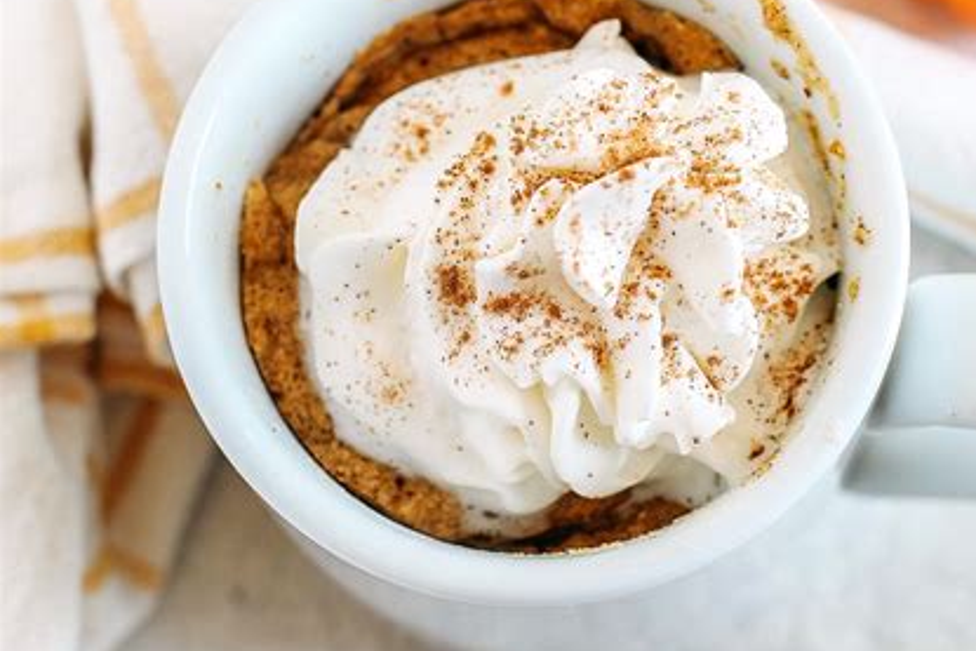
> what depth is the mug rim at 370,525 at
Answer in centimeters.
33.2
